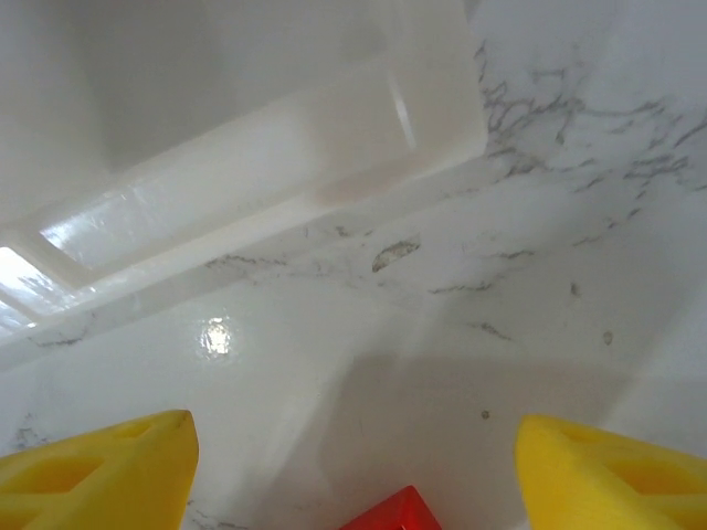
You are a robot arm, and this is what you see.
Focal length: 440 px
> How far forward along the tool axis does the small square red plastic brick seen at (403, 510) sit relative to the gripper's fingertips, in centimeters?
0.6 cm
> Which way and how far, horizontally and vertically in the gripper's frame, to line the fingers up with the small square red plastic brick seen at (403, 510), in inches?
right by 0.5 in, down by 1.3 in
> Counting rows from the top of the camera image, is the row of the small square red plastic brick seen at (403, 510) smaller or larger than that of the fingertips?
larger
